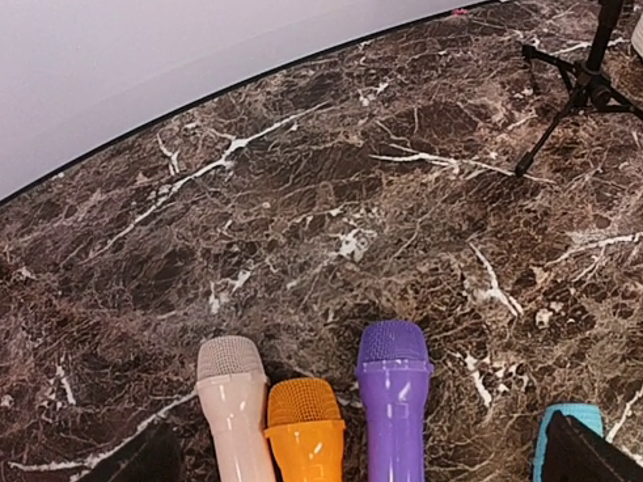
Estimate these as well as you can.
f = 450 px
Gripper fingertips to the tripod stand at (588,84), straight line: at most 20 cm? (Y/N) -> N
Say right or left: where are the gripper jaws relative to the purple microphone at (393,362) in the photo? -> left
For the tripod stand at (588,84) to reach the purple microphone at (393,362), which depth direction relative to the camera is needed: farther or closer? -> closer
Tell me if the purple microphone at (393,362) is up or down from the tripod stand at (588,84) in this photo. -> down
